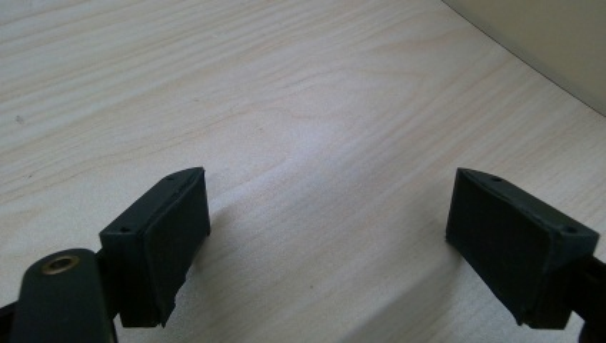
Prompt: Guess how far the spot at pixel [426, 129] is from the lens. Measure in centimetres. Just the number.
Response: 15.6

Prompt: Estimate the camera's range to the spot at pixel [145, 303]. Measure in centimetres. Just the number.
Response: 6.9

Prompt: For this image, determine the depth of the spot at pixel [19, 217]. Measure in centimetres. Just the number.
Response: 12.9

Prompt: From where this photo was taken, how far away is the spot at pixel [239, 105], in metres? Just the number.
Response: 0.158

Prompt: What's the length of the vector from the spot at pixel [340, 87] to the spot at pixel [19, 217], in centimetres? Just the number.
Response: 15.7

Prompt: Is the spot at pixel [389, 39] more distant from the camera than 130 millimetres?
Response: yes

